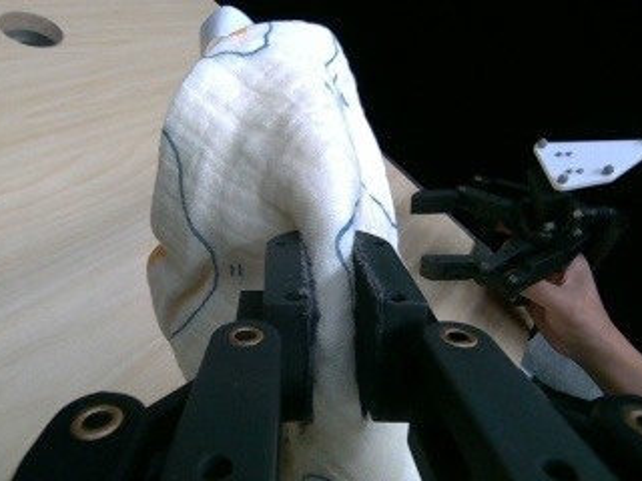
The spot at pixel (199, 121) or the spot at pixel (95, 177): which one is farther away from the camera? the spot at pixel (95, 177)
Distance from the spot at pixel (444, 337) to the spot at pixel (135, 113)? 36.5 cm
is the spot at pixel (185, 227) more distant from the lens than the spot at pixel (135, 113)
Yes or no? no
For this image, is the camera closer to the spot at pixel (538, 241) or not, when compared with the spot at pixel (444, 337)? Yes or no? no
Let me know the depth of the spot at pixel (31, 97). 31.7 cm
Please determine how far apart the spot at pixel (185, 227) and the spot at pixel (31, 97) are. 30.0 cm
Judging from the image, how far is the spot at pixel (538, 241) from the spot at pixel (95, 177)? 34.3 cm
